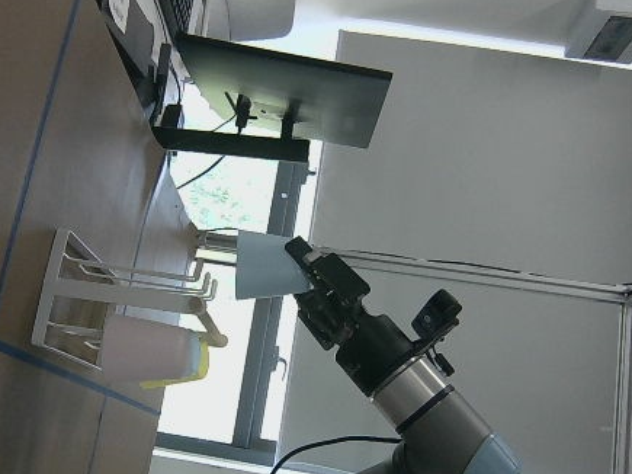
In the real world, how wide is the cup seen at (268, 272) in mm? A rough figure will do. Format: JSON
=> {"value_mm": 67}
